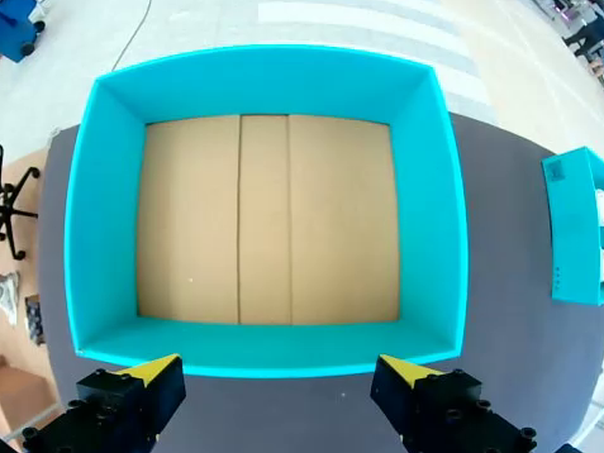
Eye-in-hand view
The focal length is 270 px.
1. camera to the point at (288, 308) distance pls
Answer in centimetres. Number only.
32.3
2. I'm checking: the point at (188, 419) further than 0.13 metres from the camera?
Yes.
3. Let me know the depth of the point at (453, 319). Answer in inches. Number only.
8.4
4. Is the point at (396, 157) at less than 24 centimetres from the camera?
No.
